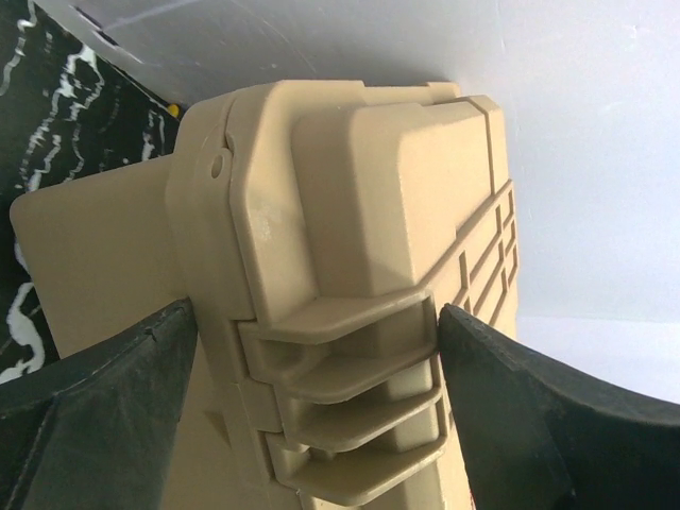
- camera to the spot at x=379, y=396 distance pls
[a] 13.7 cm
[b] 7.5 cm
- [a] 13.7 cm
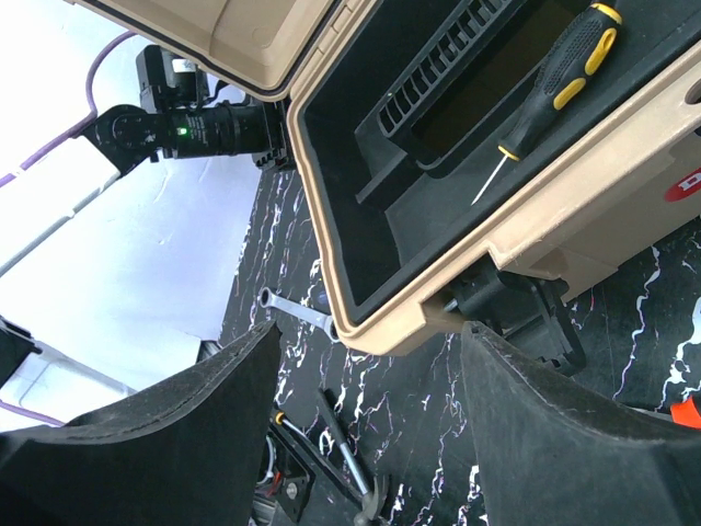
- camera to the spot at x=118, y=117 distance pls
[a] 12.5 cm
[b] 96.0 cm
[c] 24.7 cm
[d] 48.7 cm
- [d] 48.7 cm
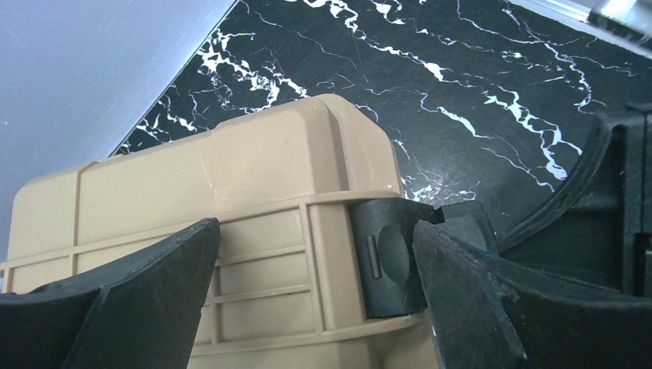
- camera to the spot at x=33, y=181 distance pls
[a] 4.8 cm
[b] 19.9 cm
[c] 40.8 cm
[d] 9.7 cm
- [b] 19.9 cm
